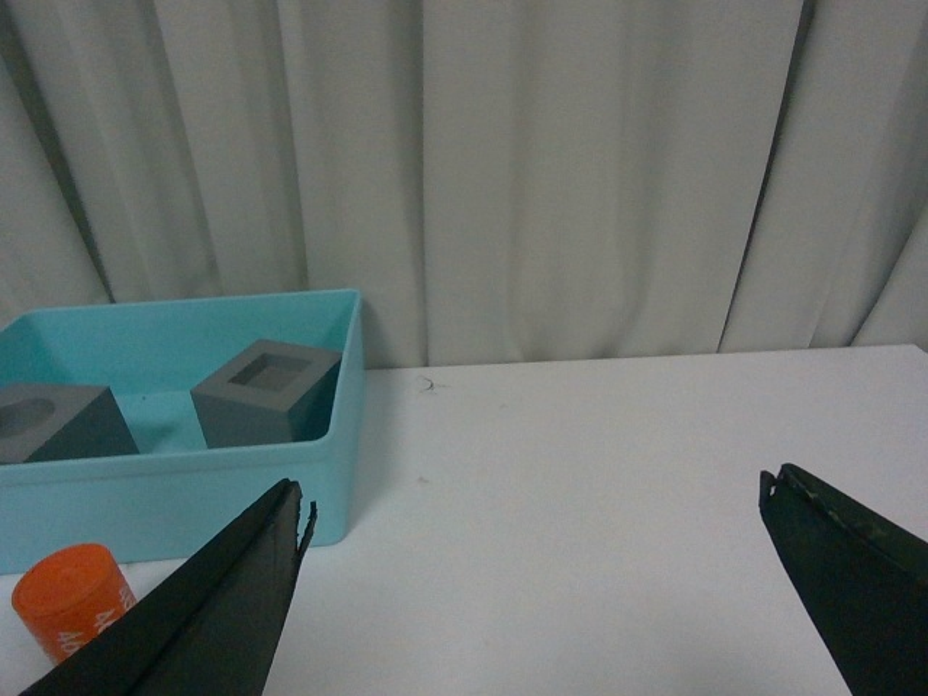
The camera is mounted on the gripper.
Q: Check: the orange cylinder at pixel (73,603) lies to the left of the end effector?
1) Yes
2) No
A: 1
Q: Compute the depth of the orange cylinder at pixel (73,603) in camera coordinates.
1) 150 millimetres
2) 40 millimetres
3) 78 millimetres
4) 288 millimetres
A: 4
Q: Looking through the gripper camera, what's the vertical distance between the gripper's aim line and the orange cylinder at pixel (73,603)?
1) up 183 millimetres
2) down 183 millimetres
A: 2
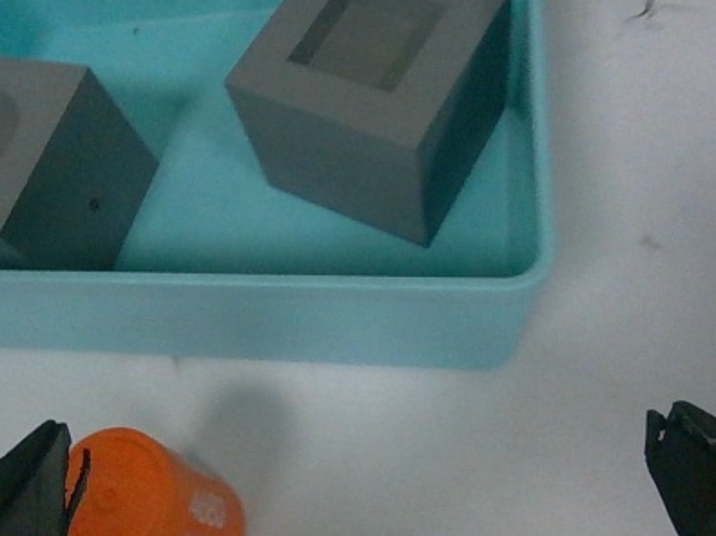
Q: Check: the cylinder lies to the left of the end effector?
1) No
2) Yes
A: 2
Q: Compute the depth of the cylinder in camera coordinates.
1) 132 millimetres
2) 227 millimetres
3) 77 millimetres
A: 2
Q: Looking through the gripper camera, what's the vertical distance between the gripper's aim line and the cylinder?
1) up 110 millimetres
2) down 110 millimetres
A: 2
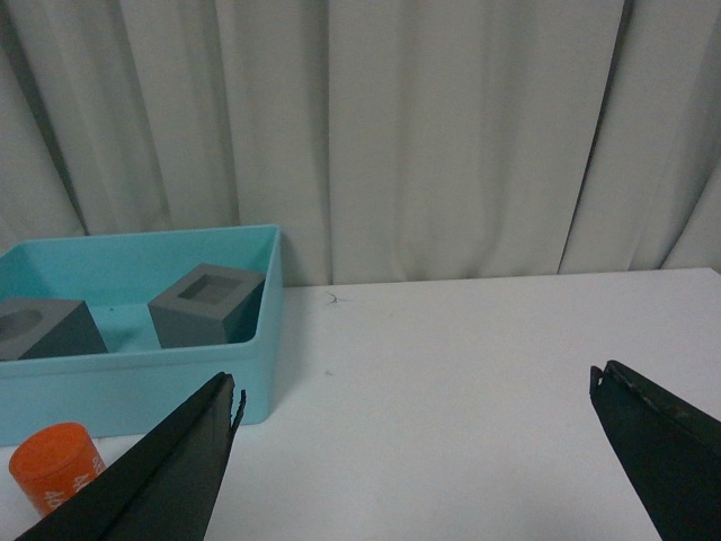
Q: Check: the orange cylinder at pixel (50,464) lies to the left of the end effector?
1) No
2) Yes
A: 2
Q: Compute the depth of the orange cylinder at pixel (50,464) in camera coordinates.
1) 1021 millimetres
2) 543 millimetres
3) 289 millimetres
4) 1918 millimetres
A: 3
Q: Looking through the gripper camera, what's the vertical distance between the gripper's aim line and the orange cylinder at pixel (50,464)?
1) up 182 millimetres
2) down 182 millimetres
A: 2
